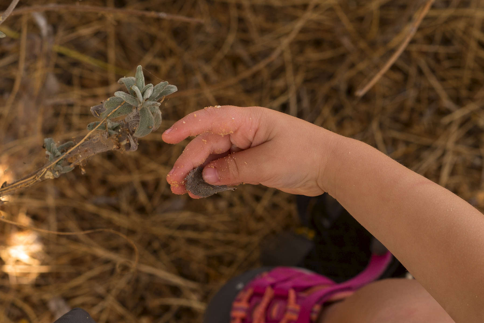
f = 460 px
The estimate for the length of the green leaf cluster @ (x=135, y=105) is 0.058 m.
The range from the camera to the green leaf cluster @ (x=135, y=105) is 0.267 m.
